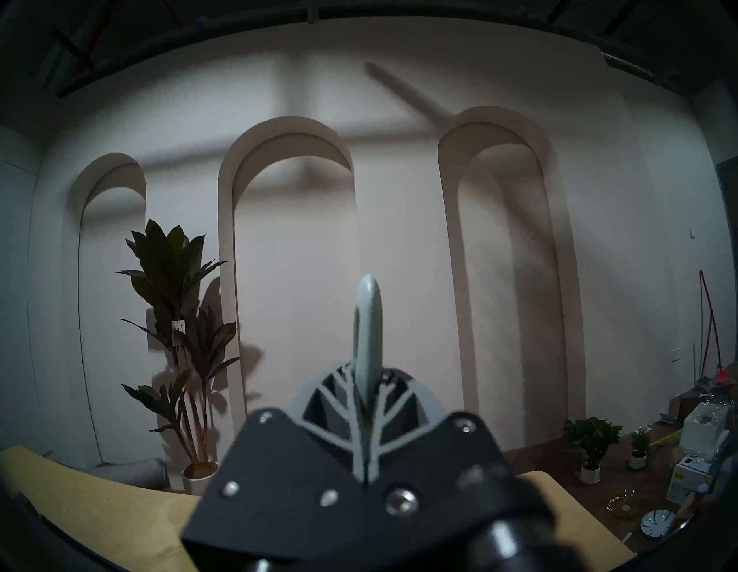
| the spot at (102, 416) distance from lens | 1627 mm |
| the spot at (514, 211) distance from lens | 1774 mm |
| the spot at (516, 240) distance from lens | 1761 mm |
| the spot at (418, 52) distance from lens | 1643 mm |
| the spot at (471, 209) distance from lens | 1772 mm |
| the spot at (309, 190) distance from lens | 1762 mm |
